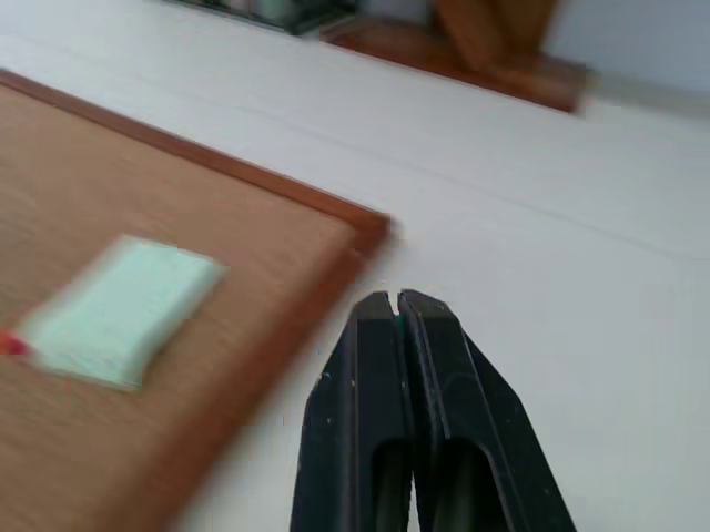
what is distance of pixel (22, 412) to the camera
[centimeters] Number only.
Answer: 14.8
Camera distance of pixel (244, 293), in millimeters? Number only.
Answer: 199
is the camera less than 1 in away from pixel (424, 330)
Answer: No.
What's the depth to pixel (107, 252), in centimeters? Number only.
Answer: 20.9
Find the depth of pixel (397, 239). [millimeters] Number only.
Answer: 250
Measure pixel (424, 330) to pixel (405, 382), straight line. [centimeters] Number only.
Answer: 1.1
